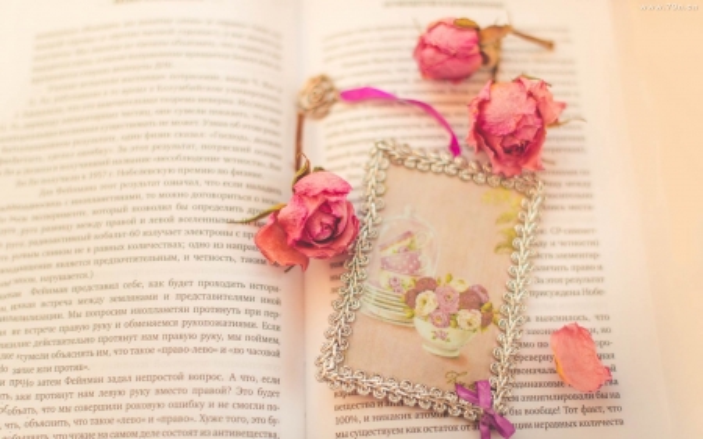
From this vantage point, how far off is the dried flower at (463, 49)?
Maybe 315 millimetres.

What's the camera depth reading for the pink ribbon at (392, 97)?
About 323 millimetres from the camera.

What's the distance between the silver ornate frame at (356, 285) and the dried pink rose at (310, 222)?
~30 millimetres

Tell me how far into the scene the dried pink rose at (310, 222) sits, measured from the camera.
The depth is 289 millimetres.

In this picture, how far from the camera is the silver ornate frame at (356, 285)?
302 millimetres from the camera.

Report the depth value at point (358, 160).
Somewhere near 319 millimetres.

